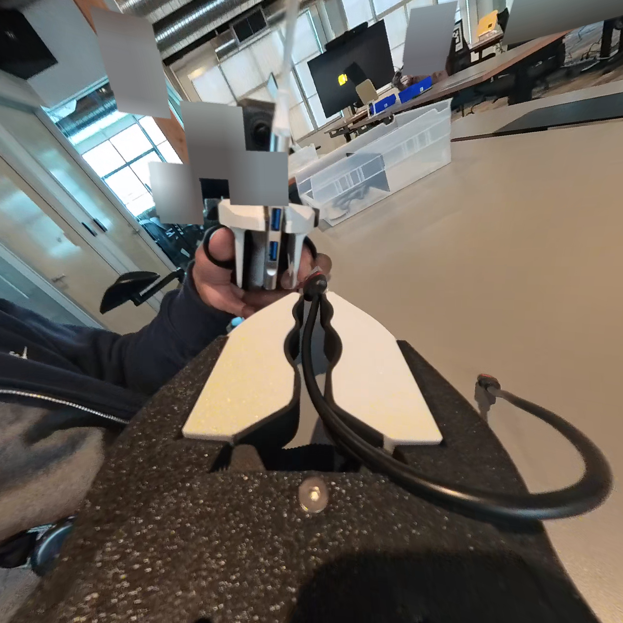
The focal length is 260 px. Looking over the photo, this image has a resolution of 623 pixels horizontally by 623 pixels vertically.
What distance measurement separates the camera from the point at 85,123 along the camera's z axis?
3.820 m

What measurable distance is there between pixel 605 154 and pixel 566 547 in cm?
41.6

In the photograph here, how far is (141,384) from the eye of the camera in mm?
336

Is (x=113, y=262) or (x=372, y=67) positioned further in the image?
(x=372, y=67)

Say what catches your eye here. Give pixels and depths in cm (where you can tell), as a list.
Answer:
- beige table (472, 269): 25.7 cm
- black USB cable (308, 354)
- clear plastic bin (387, 165)
- hub (271, 266): 15.6 cm

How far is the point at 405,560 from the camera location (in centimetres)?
4.3

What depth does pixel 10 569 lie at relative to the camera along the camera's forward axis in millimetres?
153

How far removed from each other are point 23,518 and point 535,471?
1.008 ft

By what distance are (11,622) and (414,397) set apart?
85 millimetres

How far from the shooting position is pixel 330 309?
114mm

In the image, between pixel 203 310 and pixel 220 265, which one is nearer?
pixel 220 265

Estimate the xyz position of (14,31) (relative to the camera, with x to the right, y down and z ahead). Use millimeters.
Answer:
(-2983, -2813, 2624)

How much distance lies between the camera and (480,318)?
209mm

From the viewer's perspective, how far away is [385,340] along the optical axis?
0.316 feet

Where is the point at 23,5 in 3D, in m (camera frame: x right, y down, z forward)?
(-2.948, -3.128, 2.673)

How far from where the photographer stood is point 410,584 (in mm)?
40

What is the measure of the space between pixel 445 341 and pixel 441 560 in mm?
186

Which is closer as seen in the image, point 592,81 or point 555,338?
point 555,338
